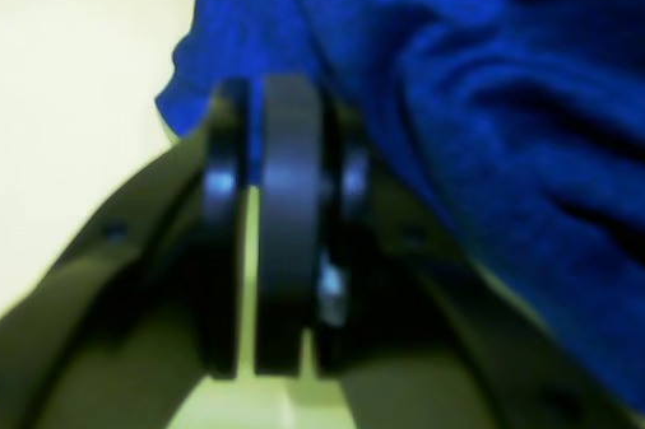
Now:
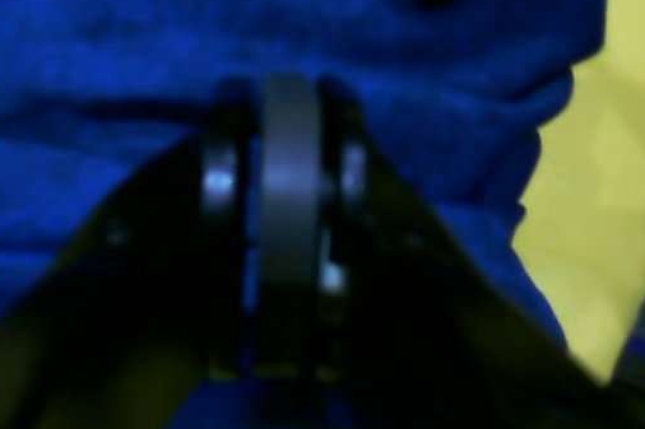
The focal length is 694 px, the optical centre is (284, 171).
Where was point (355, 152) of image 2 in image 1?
on the gripper
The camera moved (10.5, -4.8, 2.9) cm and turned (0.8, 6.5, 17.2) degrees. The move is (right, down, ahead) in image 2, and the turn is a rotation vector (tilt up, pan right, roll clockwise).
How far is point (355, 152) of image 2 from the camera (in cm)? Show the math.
Same point in image 1: it moves with the camera, so can't triangulate
Estimated depth ≈ 9.8 cm
